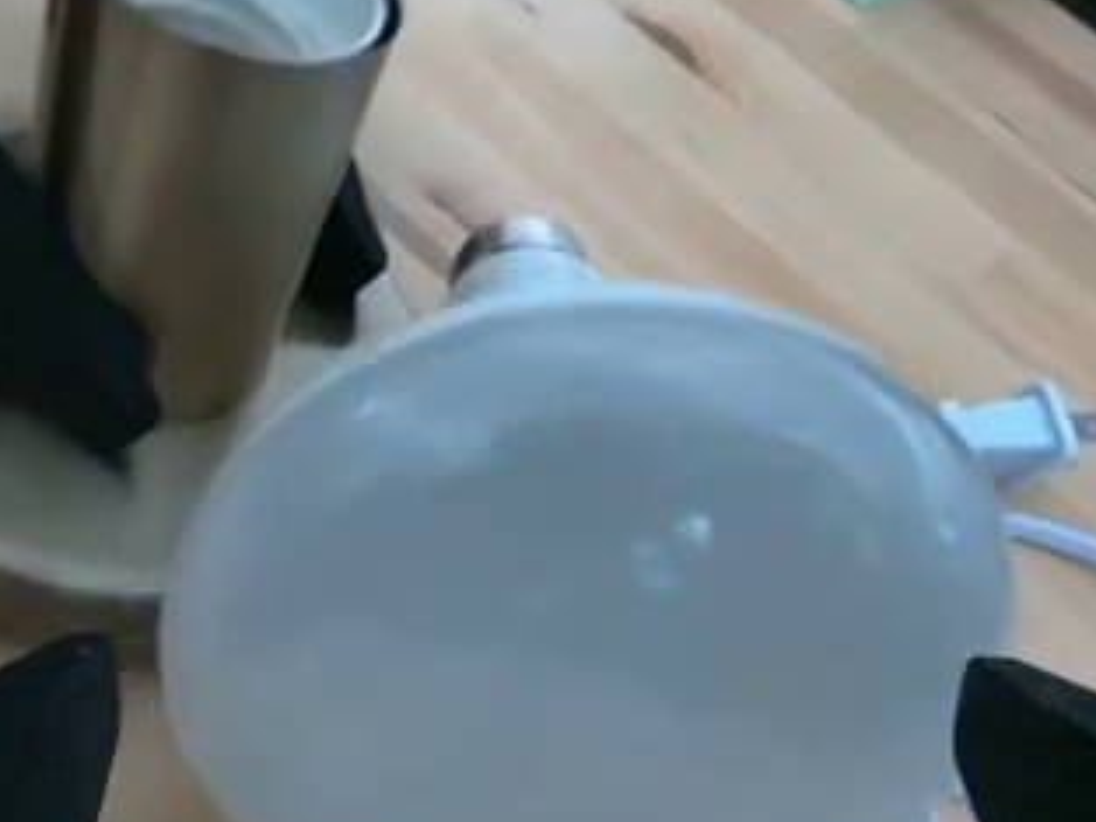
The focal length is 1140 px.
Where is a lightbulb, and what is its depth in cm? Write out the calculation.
Location: (586, 606)
Edges: (166, 619), (1006, 619)
Span in the image = 1006 - 166 = 840 px
Actual span: about 9.0 cm
Depth = focal length * actual span / span in the image = 1140 * 9.0 / 840 = 12.2 cm
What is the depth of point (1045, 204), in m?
0.344
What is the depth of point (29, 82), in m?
0.231
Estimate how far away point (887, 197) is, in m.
0.316
